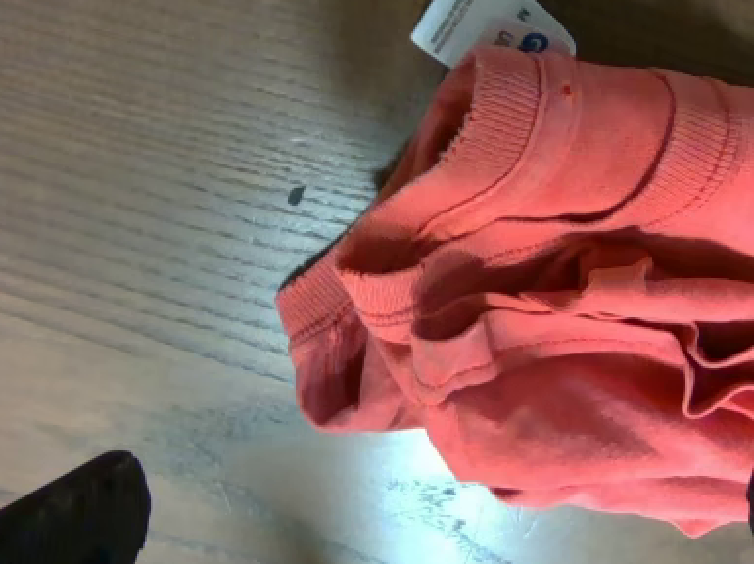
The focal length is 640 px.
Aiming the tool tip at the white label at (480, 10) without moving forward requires 9mm to the right and 57mm up.
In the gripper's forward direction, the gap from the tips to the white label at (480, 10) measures 110mm.
